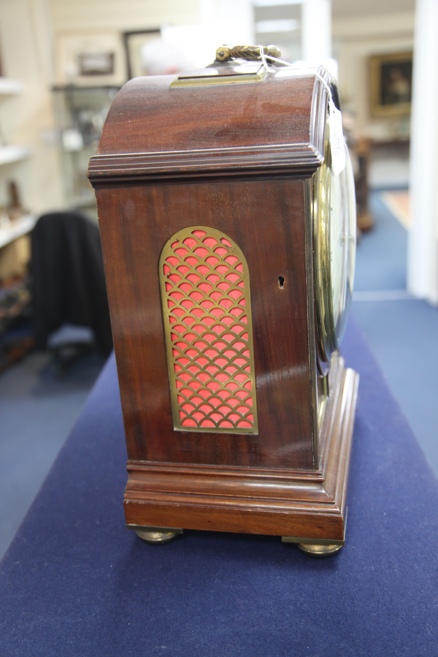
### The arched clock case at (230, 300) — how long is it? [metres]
0.396 metres.

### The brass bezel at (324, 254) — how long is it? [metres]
0.212 metres.

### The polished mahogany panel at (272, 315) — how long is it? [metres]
0.241 metres.

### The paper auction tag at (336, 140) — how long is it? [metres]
0.065 metres.

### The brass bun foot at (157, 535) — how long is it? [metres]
0.042 metres.

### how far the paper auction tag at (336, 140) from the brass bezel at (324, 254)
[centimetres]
Approximately 11.7 centimetres.

